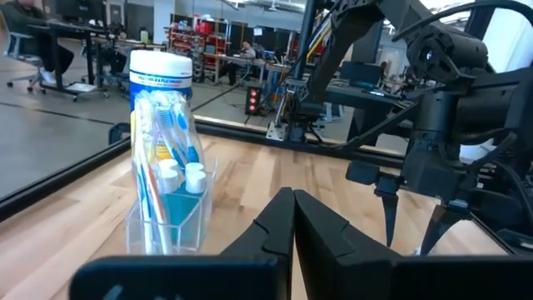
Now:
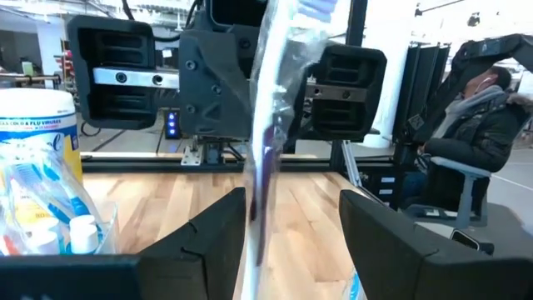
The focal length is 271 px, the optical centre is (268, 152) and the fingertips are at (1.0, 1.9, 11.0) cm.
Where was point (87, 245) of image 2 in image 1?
[197, 187]
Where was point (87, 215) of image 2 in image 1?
[197, 163]
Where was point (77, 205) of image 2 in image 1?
[192, 153]
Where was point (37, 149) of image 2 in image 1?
[177, 100]
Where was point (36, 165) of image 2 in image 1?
[172, 113]
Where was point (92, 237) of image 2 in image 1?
[201, 181]
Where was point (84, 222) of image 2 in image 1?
[195, 168]
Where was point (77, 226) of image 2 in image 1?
[192, 169]
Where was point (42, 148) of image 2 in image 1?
[180, 100]
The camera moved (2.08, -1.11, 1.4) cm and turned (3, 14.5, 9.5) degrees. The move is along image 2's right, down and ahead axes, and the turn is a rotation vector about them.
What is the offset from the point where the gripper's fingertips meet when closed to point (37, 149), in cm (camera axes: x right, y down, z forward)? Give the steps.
Same point in image 1: (177, 100)
Lens distortion: too large to triangulate
Depth ≈ 18.2 cm
Right of the camera ≈ -15.8 cm
Down from the camera ≈ -0.2 cm
Offset = (right, down, depth) - fingertips = (-15.8, -0.2, 18.2) - (1.0, 1.9, 11.0) = (-16.8, -2.1, 7.2) cm
If I closed now, would that point be between the fingertips? no
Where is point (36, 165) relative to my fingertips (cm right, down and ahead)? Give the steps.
Same point in image 1: (172, 113)
Lens distortion: small
With the camera's turn undone = (172, 113) rotated by (-3, -14.5, -9.5) degrees = (81, 148)
Shift in x = 81 - 36 = 45 px
Pixels from centre = 81 - 268 = -187 px
Depth = (focal length * move right - pixels from centre * move ahead) / shift = (271 * 2.08 - (-187) * 1.4) / 45 = (563.68 - (-261.8)) / 45 = 825.48 / 45 = 18.3 cm
Right of the camera ≈ -15.9 cm
Down from the camera ≈ 0.9 cm
Offset = (right, down, depth) - fingertips = (-15.9, 0.9, 18.3) - (1.0, 1.9, 11.0) = (-16.9, -1.0, 7.3) cm
If I closed now, would that point be between the fingertips? no
